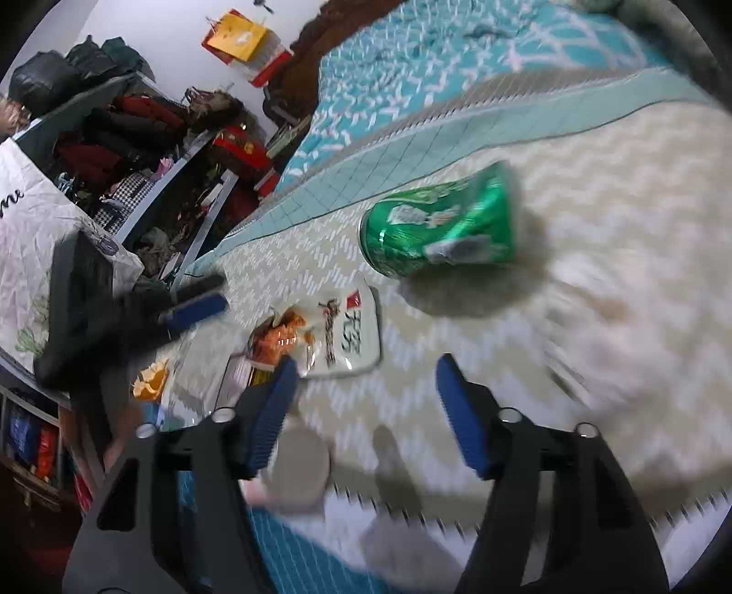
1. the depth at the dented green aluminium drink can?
14.2cm
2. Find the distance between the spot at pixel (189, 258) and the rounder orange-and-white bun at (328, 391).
not visible
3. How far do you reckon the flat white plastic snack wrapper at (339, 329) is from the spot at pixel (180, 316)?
14.1cm
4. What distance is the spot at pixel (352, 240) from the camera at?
28.0cm
